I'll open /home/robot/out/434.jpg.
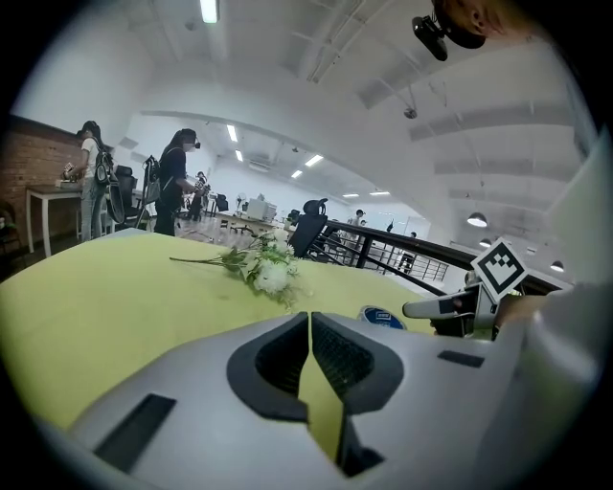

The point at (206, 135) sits 3.7 meters from the camera.
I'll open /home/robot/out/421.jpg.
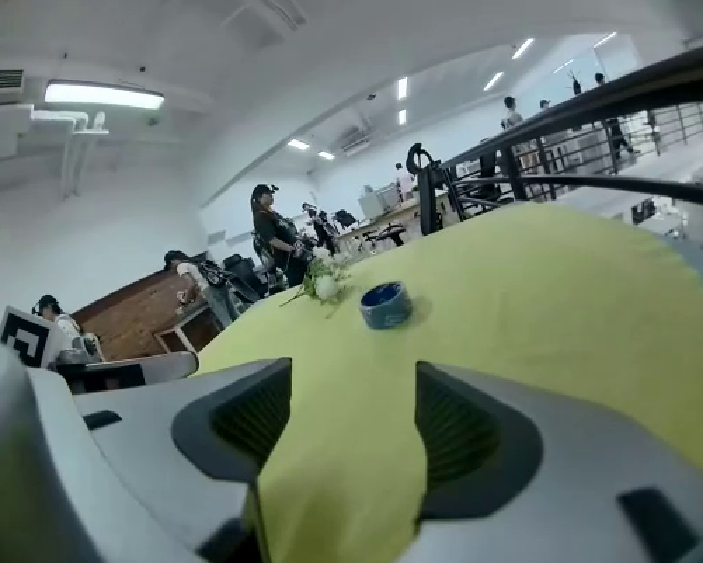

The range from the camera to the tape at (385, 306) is 0.3 meters.
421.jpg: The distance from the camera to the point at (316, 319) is 0.5 meters.
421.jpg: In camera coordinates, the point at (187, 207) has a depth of 2.8 meters.
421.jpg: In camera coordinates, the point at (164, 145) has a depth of 2.2 meters.
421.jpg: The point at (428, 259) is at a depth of 0.5 meters.
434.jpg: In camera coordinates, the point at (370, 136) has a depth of 2.3 meters.
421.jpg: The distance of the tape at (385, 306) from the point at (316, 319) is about 0.2 meters.
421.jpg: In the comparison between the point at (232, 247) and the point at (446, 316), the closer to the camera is the point at (446, 316).
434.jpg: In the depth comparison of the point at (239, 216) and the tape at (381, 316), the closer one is the tape at (381, 316).
